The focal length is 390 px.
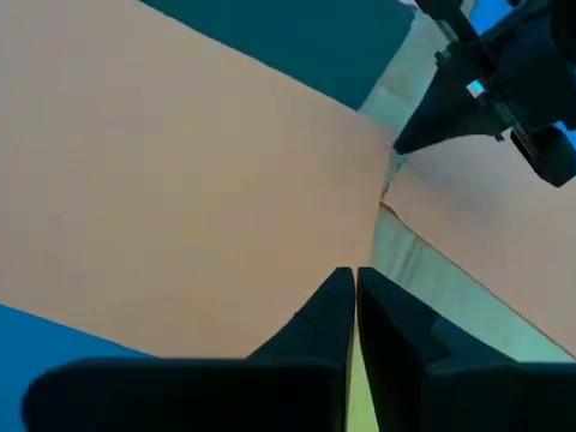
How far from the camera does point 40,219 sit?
213 mm

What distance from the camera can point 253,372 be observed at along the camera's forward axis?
0.035 meters

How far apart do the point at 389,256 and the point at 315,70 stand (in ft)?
0.581

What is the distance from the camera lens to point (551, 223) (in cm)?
35.1

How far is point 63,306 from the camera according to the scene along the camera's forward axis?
197 mm

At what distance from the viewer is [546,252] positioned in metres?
0.329

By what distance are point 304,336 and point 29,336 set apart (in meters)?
0.176

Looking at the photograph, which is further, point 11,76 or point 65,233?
point 11,76

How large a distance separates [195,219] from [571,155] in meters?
0.263

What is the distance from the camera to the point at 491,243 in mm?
313

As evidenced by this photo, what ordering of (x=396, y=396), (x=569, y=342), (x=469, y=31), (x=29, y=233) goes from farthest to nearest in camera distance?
1. (x=569, y=342)
2. (x=469, y=31)
3. (x=29, y=233)
4. (x=396, y=396)

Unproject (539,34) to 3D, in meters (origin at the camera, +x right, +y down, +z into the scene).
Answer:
(0.142, -0.103, 0.208)

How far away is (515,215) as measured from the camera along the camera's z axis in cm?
33.9

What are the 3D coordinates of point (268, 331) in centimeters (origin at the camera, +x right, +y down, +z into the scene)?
(-1.1, 6.6, 22.2)

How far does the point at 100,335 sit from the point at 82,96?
0.151m

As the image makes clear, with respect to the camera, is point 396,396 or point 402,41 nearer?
point 396,396

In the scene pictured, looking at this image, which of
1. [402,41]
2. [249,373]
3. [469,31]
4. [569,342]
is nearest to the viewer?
[249,373]

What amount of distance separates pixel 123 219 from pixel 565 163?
0.294 metres

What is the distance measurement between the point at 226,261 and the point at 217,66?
0.160 meters

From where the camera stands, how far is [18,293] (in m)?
0.194

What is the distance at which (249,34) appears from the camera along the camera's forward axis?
0.334 metres

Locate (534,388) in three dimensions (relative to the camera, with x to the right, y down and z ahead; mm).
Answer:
(22, 15, 32)

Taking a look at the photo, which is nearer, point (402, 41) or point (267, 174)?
point (267, 174)
